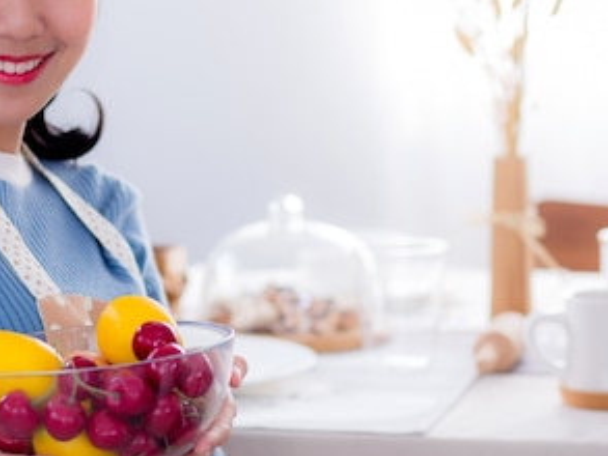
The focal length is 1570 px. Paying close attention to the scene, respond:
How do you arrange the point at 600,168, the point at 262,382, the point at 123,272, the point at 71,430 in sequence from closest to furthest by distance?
the point at 71,430 < the point at 123,272 < the point at 262,382 < the point at 600,168

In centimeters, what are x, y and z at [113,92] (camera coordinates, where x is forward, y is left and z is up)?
(355, 43, 31)

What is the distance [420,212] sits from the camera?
3.50 metres

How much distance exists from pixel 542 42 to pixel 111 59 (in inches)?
37.5

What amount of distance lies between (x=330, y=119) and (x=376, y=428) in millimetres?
2105

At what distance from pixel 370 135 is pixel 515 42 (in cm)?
170

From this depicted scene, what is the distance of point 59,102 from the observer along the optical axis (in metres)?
3.55

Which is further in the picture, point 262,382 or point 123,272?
point 262,382

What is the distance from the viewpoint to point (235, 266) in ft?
6.07

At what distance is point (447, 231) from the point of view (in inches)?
138

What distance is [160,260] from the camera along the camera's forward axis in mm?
1909

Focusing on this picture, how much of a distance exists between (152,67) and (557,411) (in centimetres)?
216

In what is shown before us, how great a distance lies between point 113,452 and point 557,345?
0.82m

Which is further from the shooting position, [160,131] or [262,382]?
[160,131]

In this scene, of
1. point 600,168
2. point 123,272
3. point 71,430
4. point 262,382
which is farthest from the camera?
point 600,168

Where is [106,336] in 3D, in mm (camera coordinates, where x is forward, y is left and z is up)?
(1059, 133, -74)

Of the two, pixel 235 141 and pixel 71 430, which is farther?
pixel 235 141

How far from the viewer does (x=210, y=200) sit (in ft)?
11.7

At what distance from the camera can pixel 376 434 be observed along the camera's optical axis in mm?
1433

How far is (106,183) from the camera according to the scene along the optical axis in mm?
1370

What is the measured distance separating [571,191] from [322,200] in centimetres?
54

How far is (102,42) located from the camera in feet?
11.6

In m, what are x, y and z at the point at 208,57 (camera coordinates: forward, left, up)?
(3.52, 0.21, 0.38)
